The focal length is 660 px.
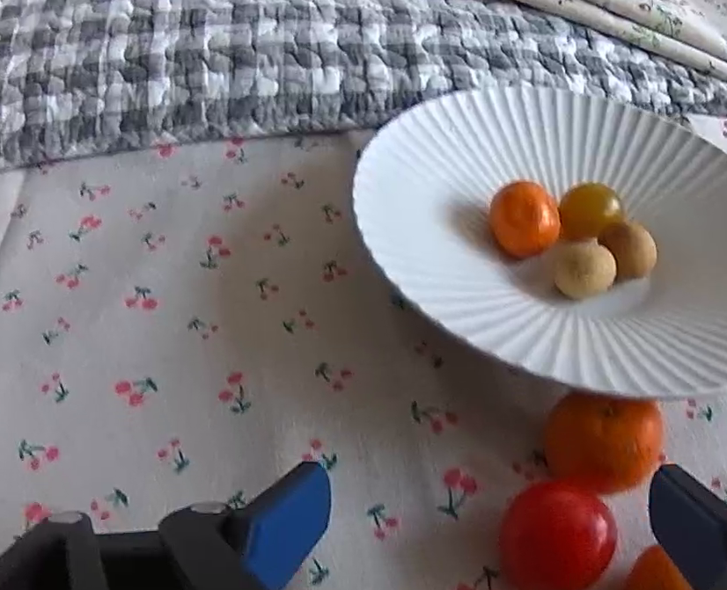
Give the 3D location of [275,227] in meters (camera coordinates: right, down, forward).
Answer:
(-0.043, -0.032, 0.311)

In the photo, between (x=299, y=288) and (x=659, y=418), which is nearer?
(x=659, y=418)

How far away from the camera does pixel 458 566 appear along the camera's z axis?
19.8 centimetres

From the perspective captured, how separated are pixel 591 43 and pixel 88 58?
1.042 ft

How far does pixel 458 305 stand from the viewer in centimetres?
24.0

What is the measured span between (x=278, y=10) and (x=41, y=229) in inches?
7.31

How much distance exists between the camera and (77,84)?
1.113 feet

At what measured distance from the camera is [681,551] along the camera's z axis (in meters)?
0.10

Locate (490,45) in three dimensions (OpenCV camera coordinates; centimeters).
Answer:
(7.4, -15.5, 37.9)

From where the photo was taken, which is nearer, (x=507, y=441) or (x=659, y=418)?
(x=659, y=418)

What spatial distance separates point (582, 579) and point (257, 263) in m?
0.19

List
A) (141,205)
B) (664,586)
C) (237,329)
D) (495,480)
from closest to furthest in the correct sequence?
1. (664,586)
2. (495,480)
3. (237,329)
4. (141,205)

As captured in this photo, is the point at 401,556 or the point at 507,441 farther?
the point at 507,441

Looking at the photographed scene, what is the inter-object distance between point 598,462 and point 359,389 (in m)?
0.09

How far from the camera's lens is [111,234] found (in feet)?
1.02

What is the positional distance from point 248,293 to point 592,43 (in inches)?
11.11

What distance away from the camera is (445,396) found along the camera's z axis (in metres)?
0.24

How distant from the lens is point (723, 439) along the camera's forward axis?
0.23m

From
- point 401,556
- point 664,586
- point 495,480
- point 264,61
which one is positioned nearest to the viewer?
point 664,586

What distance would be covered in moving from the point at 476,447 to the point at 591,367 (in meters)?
0.05

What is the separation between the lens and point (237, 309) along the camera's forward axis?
0.902 feet

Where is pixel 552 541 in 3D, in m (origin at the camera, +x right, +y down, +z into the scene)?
(0.055, 0.074, 0.180)

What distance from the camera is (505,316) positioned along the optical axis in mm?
249
